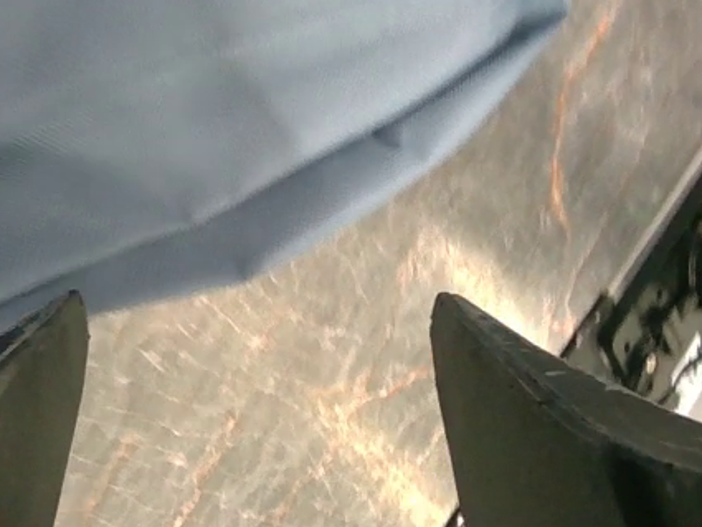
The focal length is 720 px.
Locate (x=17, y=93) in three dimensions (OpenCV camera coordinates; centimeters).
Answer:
(-6.8, -3.5, 13.6)

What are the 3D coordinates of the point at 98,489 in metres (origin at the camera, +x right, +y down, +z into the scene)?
(-0.094, 0.084, 0.259)

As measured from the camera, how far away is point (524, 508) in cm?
10.1

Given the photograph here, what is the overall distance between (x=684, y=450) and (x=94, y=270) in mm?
132

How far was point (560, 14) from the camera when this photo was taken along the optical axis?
0.232 meters

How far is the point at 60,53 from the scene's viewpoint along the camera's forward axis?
5.53 inches

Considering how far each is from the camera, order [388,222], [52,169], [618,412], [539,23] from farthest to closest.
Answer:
[388,222]
[539,23]
[52,169]
[618,412]

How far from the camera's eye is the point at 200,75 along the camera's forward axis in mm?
161

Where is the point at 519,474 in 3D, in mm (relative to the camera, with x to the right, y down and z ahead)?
(23, 29, 102)

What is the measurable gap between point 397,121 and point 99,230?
92mm

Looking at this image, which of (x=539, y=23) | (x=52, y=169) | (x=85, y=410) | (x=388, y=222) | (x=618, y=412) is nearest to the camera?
(x=618, y=412)

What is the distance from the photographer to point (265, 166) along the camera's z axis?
0.188 m

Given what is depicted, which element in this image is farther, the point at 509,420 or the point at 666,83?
the point at 666,83

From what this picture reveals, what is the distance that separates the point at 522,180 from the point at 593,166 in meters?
0.059

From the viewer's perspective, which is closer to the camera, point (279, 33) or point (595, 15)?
point (279, 33)

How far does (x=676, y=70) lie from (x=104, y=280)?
39.5cm

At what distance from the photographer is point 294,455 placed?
1.026 ft

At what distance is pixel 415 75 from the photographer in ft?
0.664

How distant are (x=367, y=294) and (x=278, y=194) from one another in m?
0.144

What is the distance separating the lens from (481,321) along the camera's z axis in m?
0.127

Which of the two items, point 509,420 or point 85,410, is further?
point 85,410

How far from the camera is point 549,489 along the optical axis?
0.306 feet

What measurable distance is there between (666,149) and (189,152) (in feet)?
1.200
